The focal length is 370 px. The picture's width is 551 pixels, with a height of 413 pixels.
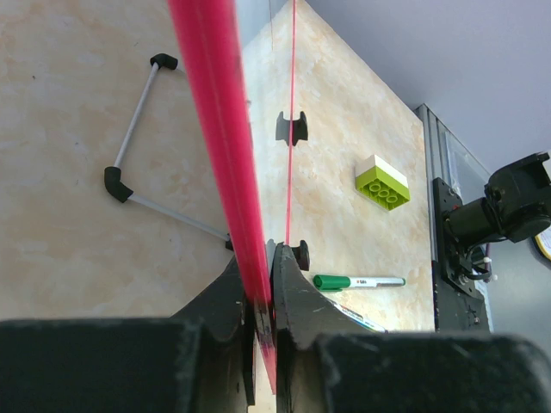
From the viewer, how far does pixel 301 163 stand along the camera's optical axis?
407 mm

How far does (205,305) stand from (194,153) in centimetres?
24.1

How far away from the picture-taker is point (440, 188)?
0.607m

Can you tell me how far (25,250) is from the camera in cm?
20.0

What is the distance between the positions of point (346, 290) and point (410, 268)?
13.7cm

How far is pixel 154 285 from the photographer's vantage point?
9.47 inches

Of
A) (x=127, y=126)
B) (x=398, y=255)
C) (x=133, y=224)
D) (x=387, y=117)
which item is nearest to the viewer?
(x=133, y=224)

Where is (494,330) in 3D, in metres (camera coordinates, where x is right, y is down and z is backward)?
(0.313, 0.178, -0.538)

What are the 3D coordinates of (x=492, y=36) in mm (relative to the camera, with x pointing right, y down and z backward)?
(381, -299, -659)

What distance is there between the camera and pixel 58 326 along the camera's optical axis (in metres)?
0.036

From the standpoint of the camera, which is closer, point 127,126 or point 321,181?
point 127,126

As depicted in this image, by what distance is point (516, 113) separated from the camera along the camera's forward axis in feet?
2.479

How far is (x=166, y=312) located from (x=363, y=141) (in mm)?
381

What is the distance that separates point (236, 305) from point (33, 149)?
0.209 metres

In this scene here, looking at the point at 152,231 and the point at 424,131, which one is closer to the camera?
the point at 152,231

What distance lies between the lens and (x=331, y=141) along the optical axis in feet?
1.536

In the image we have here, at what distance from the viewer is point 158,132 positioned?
295mm

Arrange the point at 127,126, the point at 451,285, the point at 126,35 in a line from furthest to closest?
1. the point at 451,285
2. the point at 126,35
3. the point at 127,126

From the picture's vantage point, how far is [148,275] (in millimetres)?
240

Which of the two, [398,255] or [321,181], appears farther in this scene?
[398,255]

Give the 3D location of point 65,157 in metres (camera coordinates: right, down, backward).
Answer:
(-0.137, -0.032, -0.236)

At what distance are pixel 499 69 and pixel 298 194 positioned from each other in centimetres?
56.2
